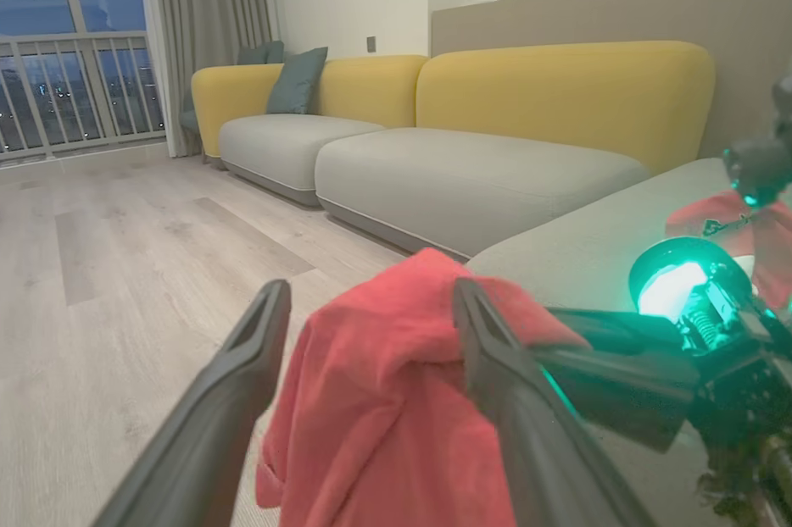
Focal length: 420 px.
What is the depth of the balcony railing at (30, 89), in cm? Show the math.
Physical span ≈ 88.6 cm
Opposite edges: (24, 36), (38, 155)
Apparent span = √((38 − 24)² + (155 − 36)²) = 120 px
Distance = focal length × physical span / apparent span = 420 × 88.6 / 120 = 310.1 cm
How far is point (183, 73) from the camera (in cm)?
344.5
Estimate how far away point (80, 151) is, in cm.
337.5
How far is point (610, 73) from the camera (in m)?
1.338
